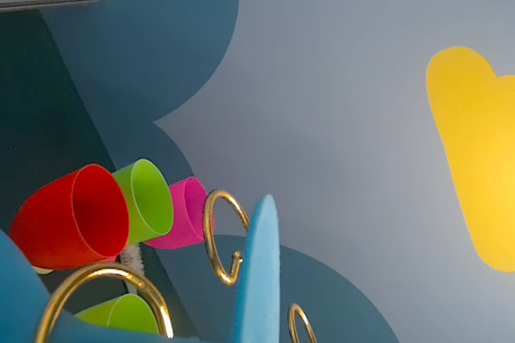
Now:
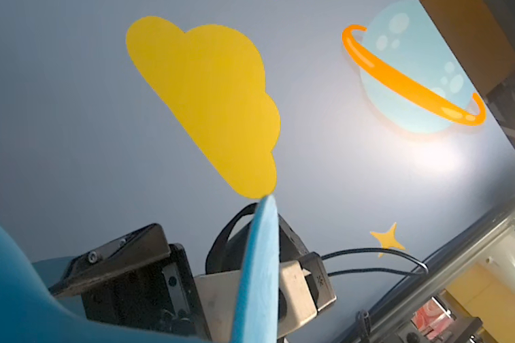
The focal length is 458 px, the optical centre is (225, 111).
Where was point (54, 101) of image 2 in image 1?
[329, 99]
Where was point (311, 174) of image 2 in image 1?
out of view
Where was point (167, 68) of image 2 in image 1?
[459, 106]
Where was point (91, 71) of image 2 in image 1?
[378, 82]
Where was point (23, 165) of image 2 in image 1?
[276, 147]
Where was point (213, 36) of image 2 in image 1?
out of view
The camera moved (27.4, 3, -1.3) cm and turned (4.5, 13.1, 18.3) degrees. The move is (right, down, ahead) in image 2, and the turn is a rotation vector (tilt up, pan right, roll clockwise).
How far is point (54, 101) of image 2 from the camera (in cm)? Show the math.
Match in image 1: (329, 99)
Lens distortion: small
With the camera's turn undone = (329, 99) rotated by (-4.5, -13.1, -18.3) degrees = (221, 120)
Shift in x = 221 − 54 = 167 px
Pixels from centre = 221 − 225 = -4 px
Depth = (focal length × move right − pixels from centre × move ahead) ÷ shift = (458 × 27.4 − (-4) × (-1.3)) ÷ 167 = (12549.2 − 5.2) ÷ 167 = 12544 ÷ 167 = 75.1 cm
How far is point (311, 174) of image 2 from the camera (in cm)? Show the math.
Match in image 1: out of view, so can't triangulate
Depth by eye ≈ 83.7 cm
